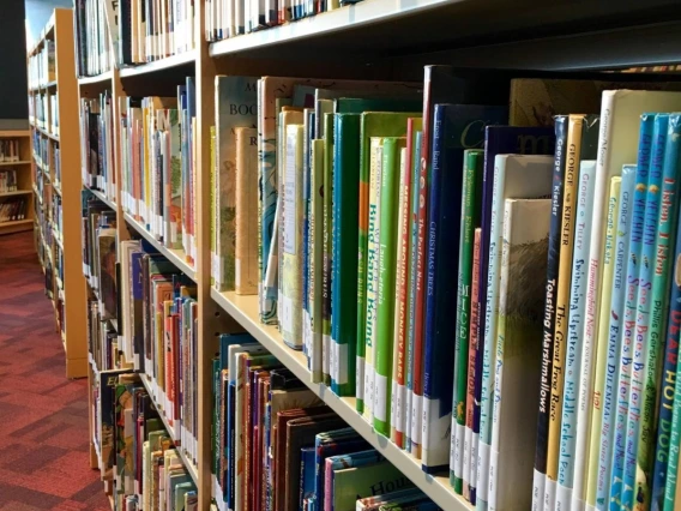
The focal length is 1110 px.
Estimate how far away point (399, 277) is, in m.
0.946
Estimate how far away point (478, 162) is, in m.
0.837
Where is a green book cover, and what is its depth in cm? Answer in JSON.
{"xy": [464, 302], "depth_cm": 86.6}
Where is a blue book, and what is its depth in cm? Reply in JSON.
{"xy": [502, 146], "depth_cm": 81.9}
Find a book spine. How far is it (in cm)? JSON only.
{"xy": [630, 306], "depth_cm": 72.6}
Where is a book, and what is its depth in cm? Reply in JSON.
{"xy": [444, 266], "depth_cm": 88.2}
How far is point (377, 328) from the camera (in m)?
0.990
